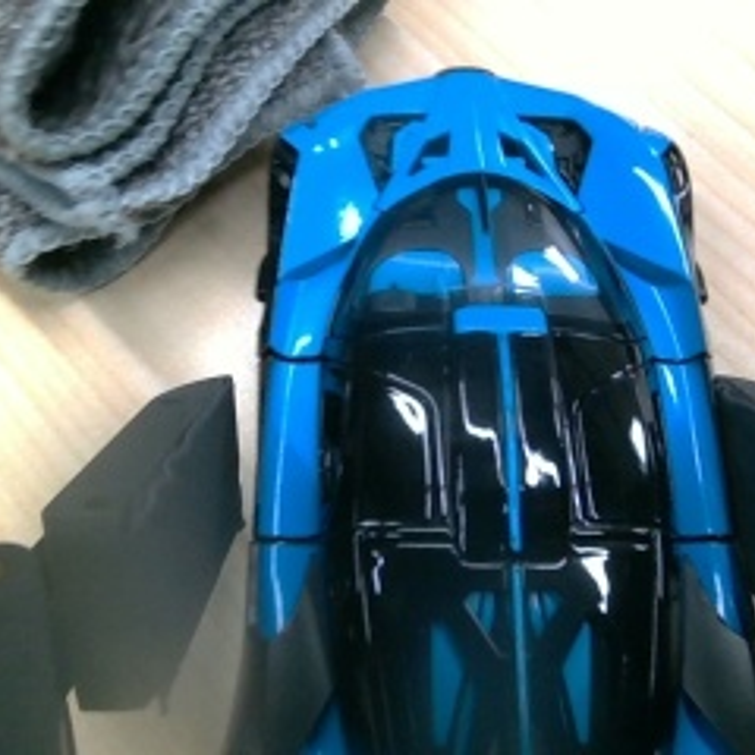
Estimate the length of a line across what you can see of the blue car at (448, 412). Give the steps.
True span ≈ 5.0 cm
Edge pixels: (265, 412), (709, 412)
Span in the image = 709 − 265 = 444 px
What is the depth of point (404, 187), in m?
0.087
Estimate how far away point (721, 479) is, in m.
0.075
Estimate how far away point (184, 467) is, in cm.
7.4
